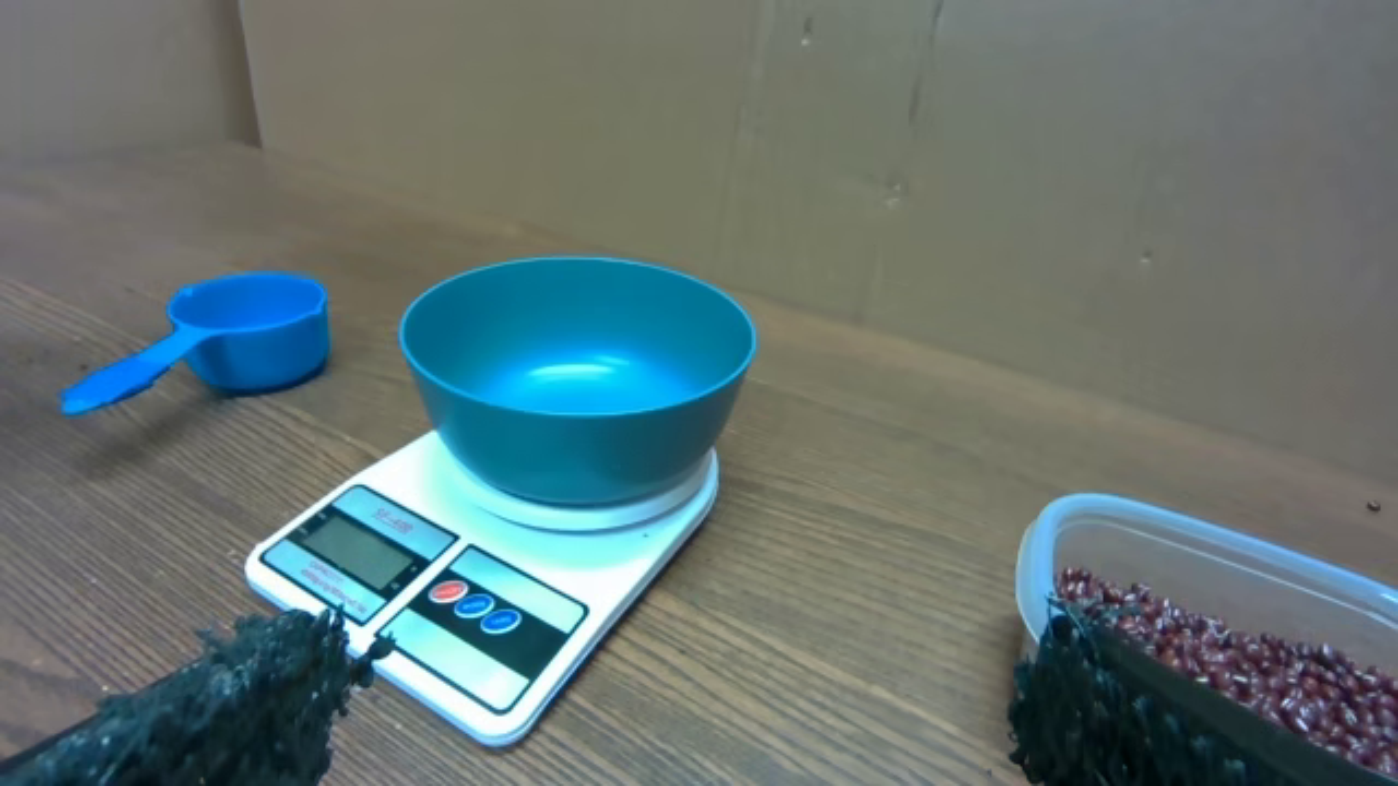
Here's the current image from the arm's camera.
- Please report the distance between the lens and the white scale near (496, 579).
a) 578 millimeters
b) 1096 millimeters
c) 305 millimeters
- c
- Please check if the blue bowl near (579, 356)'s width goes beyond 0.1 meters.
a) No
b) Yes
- b
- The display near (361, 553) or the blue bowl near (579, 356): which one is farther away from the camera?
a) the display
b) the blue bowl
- b
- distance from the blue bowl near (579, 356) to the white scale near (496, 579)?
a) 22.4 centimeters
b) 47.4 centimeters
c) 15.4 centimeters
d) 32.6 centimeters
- c
